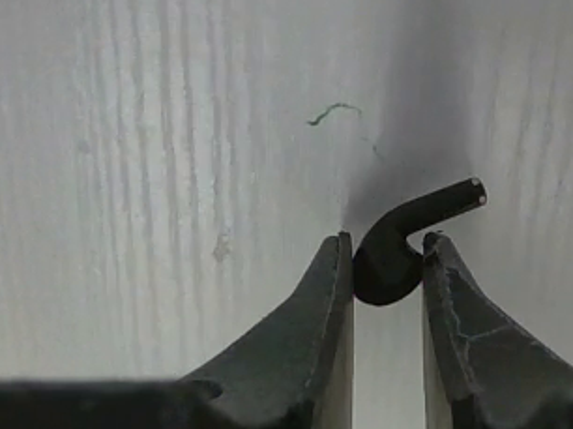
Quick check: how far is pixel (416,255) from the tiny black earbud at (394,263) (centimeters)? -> approximately 0.5 cm
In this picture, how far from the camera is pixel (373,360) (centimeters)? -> approximately 16.9 cm
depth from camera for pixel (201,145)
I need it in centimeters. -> approximately 15.6 cm
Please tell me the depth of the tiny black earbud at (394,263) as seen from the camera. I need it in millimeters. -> approximately 150 mm
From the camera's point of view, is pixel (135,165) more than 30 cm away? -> no
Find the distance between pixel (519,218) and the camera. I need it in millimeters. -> approximately 152 mm
